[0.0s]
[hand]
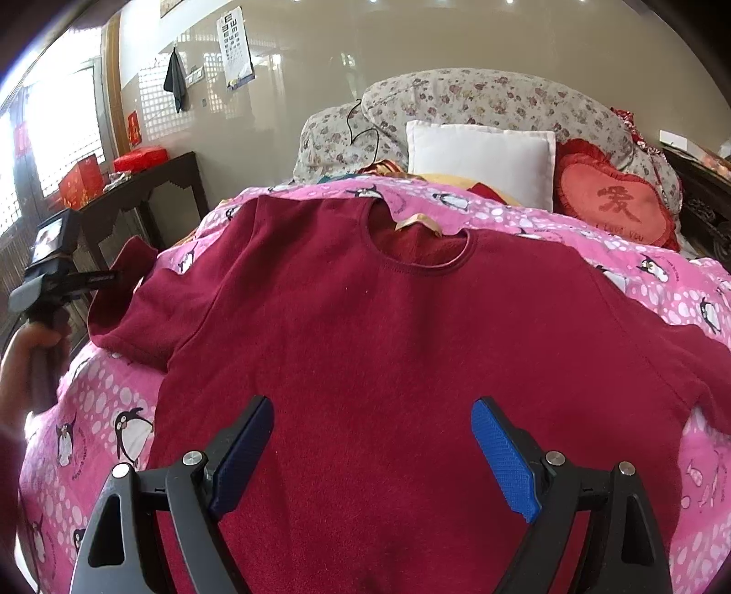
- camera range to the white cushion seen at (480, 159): 549mm
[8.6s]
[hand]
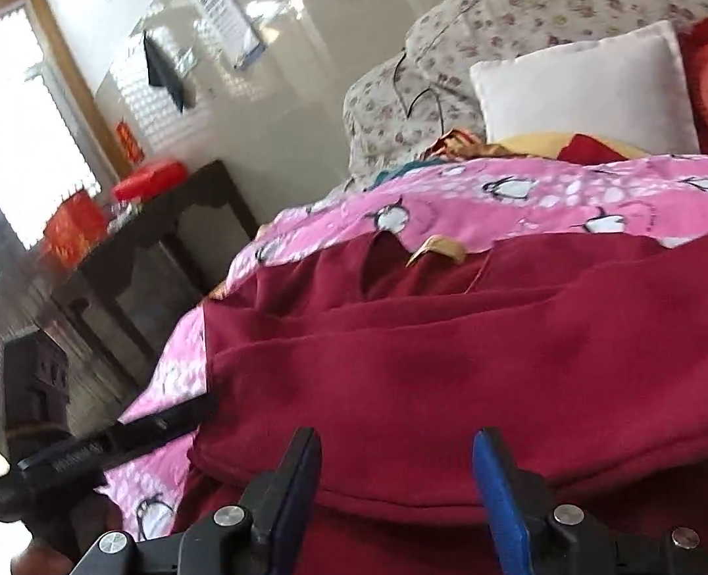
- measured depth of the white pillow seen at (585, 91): 522mm
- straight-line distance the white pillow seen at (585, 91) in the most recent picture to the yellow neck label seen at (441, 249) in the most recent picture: 486mm
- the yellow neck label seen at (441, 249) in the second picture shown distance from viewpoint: 285mm
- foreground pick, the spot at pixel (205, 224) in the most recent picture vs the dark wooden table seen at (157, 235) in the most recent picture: the dark wooden table seen at (157, 235) in the most recent picture
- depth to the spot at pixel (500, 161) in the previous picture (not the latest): 533mm
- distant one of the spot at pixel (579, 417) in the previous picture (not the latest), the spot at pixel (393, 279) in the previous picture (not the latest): the spot at pixel (393, 279) in the previous picture (not the latest)
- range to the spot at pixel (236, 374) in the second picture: 240mm
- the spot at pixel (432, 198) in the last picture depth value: 385mm
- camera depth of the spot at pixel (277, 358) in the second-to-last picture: 182mm
